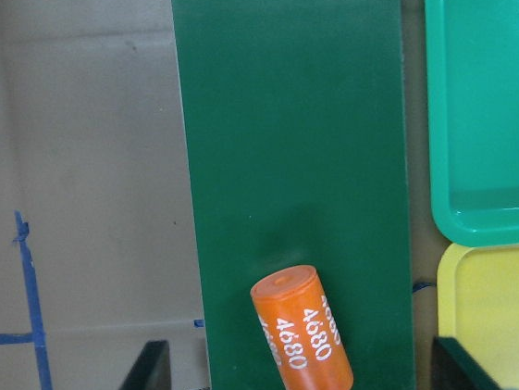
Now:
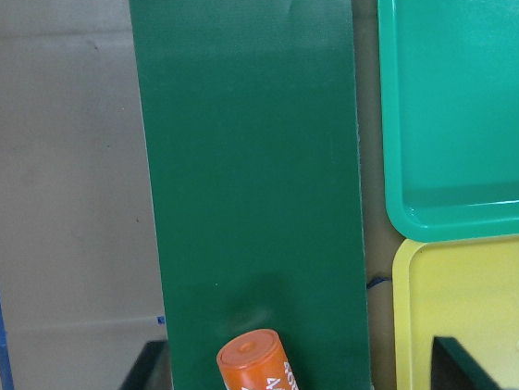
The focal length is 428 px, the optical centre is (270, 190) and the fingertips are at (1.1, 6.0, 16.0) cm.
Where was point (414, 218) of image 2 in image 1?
[461, 221]
